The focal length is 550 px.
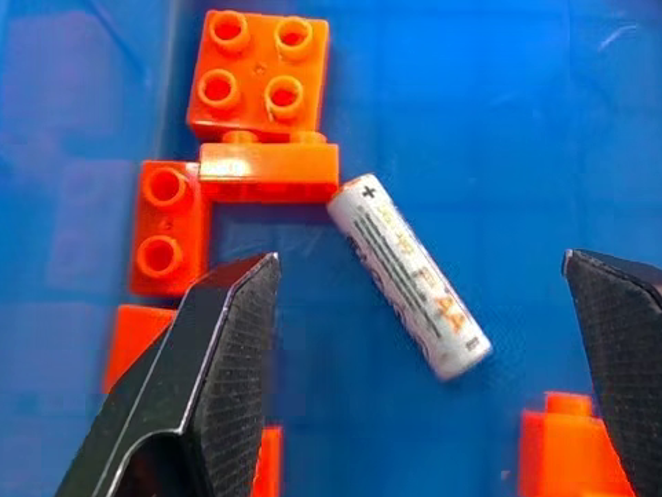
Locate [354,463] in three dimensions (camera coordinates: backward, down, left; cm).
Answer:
(-12.5, 4.9, -0.5)

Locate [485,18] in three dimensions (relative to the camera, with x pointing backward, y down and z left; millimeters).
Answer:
(-150, -65, -44)

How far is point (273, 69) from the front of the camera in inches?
5.36

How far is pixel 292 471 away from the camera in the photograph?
12.4cm

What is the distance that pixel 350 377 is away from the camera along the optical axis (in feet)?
0.42

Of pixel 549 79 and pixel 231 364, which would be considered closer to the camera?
pixel 231 364

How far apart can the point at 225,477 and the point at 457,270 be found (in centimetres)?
8.3

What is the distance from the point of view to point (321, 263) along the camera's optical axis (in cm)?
13.5

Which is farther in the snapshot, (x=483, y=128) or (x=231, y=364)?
(x=483, y=128)

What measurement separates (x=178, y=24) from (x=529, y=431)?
13.6 cm

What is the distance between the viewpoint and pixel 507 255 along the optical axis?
0.14 metres

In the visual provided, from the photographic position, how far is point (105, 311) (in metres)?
0.13

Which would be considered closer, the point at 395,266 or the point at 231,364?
the point at 231,364

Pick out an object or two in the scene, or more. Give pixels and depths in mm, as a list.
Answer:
- small silver-grey cylindrical battery (409, 278): 123 mm

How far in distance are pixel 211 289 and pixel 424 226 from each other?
2.77 inches

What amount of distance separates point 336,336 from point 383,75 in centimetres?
7.1

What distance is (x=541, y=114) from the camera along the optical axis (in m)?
0.14

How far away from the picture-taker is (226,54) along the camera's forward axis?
0.447ft
